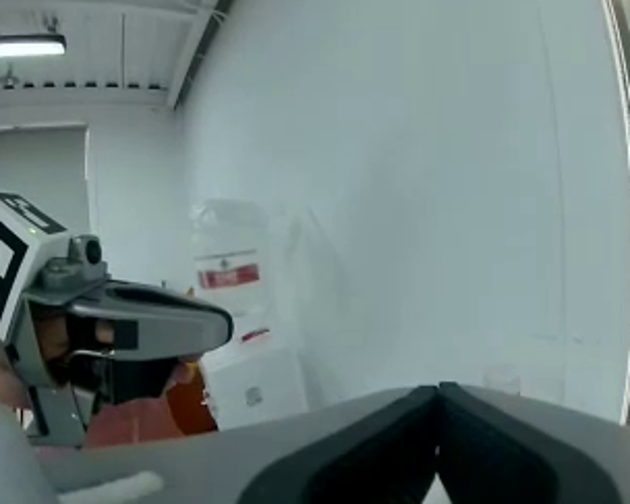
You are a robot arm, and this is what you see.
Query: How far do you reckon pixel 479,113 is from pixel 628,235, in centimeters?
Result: Approx. 34.2 centimeters
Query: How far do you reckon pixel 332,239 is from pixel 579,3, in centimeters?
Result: Approx. 85.1 centimeters
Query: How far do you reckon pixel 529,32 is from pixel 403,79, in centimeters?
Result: Approx. 31.2 centimeters
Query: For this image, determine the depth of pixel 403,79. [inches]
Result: Approx. 25.2 inches
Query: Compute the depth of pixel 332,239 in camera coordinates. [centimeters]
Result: Approx. 97.7 centimeters
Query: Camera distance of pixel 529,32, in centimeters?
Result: Approx. 36.9 centimeters
